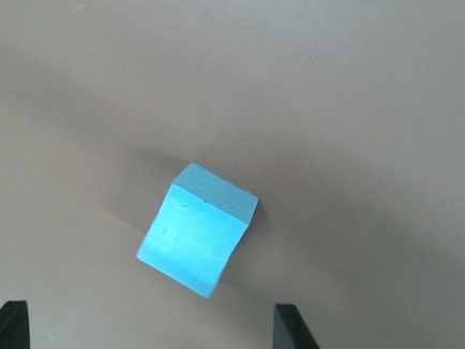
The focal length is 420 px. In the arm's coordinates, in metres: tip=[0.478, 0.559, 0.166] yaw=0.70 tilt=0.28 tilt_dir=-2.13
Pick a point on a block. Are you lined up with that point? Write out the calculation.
Block: at (205, 215)
Going straight down, the gripper lands at: (211, 217)
Gap right in the image ≈ -0.004 m
Gap up in the image ≈ 0.001 m
Image right, in the arm's axes = (cos(yaw), sin(yaw)) = (cos(0.70), sin(0.70)) = (0.765, 0.644)
Image up, in the arm's axes = (-sin(yaw), cos(yaw)) = (-0.644, 0.765)
Move = gap right × image right + gap up × image up = -0.004 × (0.765, 0.644) + 0.001 × (-0.644, 0.765) = (-0.004, -0.002) m
Target = tip + move = (0.478, 0.559) + (-0.004, -0.002) = (0.474, 0.557) m
Length of the move = √((-0.004)² + (-0.002)²) = 0.004 m
Lined up (within 0.02 m)? 0.004 < 0.02, so yes
